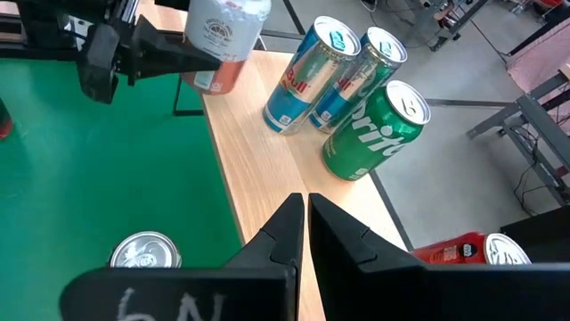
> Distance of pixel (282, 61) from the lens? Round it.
Pixel (282, 61) appears at a camera distance of 44 centimetres.
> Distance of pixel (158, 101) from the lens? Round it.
Pixel (158, 101) appears at a camera distance of 49 centimetres.
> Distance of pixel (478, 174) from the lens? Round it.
Pixel (478, 174) appears at a camera distance of 230 centimetres.
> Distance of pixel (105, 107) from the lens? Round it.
Pixel (105, 107) appears at a camera distance of 44 centimetres.
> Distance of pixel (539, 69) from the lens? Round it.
Pixel (539, 69) appears at a camera distance of 352 centimetres.
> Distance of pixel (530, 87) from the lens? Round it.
Pixel (530, 87) appears at a camera distance of 357 centimetres.
